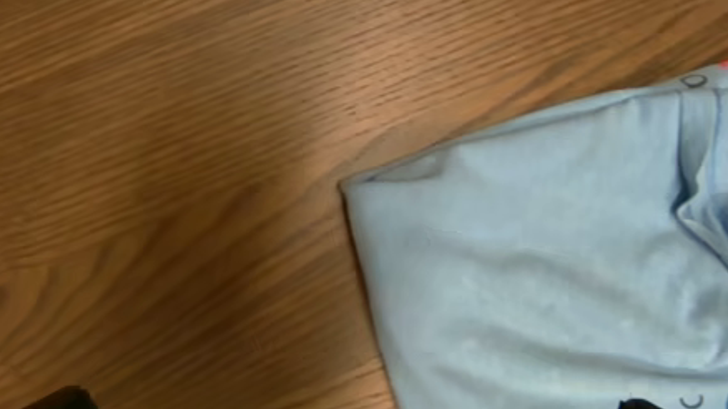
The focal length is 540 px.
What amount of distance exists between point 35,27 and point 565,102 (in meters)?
0.281

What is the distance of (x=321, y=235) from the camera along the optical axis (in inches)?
11.70

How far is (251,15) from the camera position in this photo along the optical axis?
283 millimetres

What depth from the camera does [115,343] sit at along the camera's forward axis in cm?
29.2

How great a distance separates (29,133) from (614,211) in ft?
1.051

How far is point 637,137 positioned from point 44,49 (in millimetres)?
321

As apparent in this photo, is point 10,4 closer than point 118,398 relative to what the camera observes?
Yes

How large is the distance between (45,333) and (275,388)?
129mm

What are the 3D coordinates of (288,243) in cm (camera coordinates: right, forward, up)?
(-4.2, 29.6, -2.2)

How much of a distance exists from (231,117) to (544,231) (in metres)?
0.185

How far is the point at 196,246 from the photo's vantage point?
0.956 ft

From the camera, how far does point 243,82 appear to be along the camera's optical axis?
28.6 cm

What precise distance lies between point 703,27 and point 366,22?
19.0 centimetres

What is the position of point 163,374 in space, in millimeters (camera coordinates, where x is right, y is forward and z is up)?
(-112, 296, -95)

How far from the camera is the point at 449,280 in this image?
0.998 ft

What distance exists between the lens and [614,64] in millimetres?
303

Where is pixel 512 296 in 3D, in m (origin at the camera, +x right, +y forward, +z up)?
(0.085, 0.307, -0.053)

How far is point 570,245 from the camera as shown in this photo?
0.309 meters

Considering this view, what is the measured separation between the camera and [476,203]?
302 millimetres
